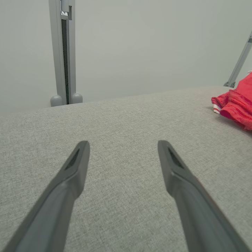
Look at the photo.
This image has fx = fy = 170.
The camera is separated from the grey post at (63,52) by 54.4 cm.
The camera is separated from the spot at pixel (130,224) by 13.1 cm.
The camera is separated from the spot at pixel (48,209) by 6.1 cm.
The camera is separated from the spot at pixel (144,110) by 31.2 cm.
